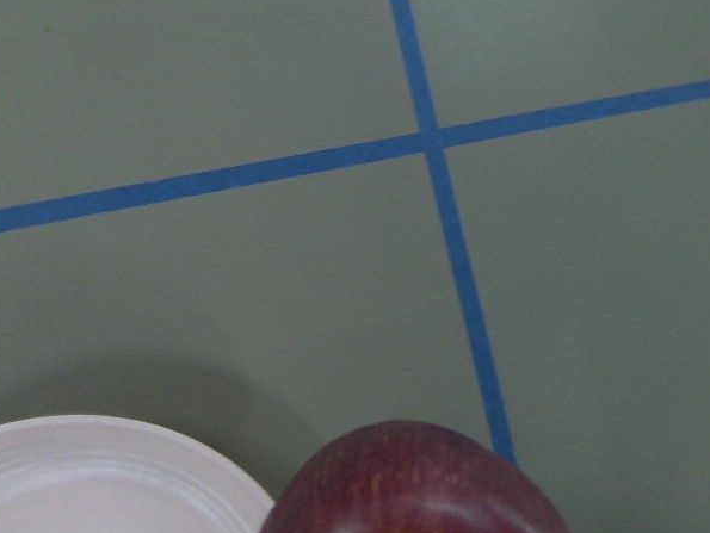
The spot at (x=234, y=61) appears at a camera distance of 0.259 meters.
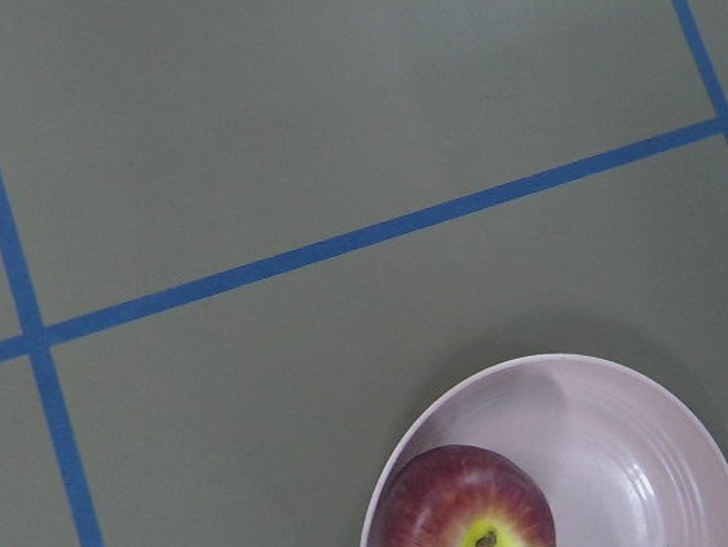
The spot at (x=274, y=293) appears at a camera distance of 0.340 meters.
